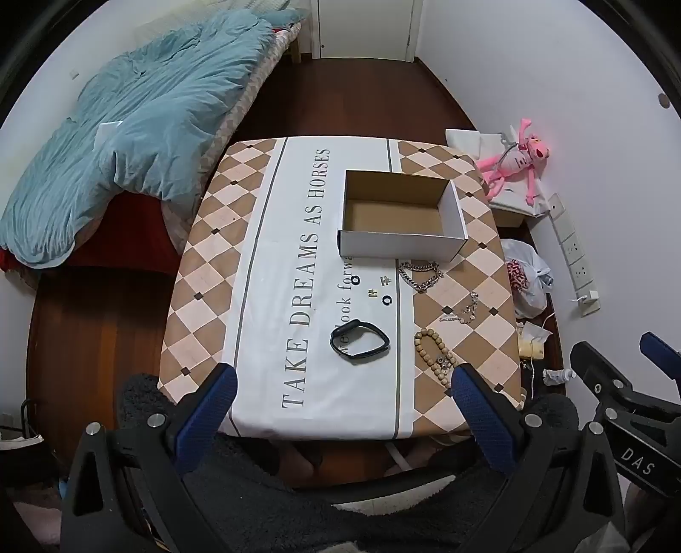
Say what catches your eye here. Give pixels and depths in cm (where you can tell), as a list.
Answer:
- blue quilt (136, 141)
- open cardboard box (400, 215): 42.8 cm
- black wristband (360, 340): 35.2 cm
- tabletop (255, 264): 39.4 cm
- heavy silver chain (421, 275)

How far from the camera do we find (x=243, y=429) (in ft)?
1.003

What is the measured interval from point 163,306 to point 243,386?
2.410 ft

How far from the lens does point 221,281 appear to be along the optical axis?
382mm

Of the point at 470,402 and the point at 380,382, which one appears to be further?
the point at 380,382

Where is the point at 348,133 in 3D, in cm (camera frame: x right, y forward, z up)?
(3.4, 118.3, 80.7)

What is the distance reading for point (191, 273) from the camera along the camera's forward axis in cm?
38.8

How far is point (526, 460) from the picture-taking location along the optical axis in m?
0.046

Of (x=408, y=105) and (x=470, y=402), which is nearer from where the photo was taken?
(x=470, y=402)

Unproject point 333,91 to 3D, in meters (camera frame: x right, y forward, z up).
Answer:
(-0.062, 1.380, 1.318)

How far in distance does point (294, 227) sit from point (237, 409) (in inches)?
11.64

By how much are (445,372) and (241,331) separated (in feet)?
0.971

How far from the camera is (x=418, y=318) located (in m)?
0.364

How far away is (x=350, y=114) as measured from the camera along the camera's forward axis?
49.42 inches

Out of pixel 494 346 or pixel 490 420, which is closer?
pixel 490 420

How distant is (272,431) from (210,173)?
591 mm

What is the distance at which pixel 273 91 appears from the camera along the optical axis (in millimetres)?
1404

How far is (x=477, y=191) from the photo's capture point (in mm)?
460
